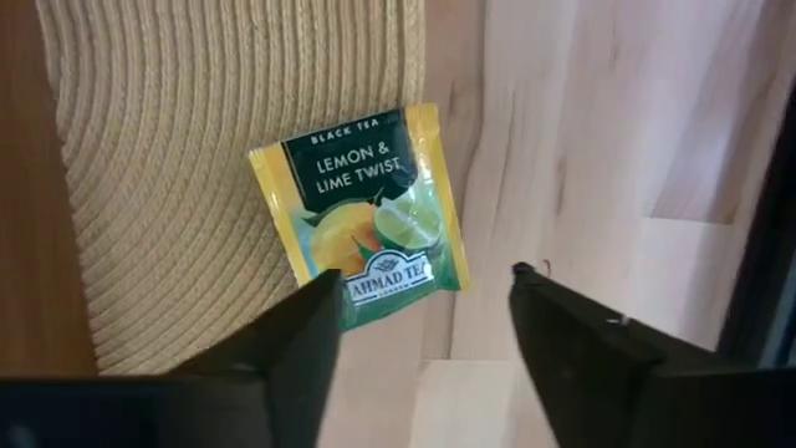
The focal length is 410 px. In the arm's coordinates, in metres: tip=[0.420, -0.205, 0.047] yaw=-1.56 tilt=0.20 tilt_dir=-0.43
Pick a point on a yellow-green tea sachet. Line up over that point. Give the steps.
Yellow-green tea sachet: at (355, 184)
Going straight down, the gripper lands at: (415, 252)
Gap right in the picture ≈ -0.022 m
Gap up in the picture ≈ 0.024 m
Picture right, in the arm's axes = (cos(yaw), sin(yaw)) = (cos(-1.56), sin(-1.56)) = (0.011, -1.000)
Picture up, in the arm's axes = (-sin(yaw), cos(yaw)) = (1.000, 0.011)
Move = gap right · picture right + gap up · picture up = -0.022 · (0.011, -1.000) + 0.024 · (1.000, 0.011) = (0.024, 0.022) m
Target = tip + move = (0.420, -0.205) + (0.024, 0.022) = (0.444, -0.183) m
Distance to move = √(0.024² + 0.022²) = 0.033 m
Lined up already (within 0.02 m)? 0.033 ≥ 0.02, so no
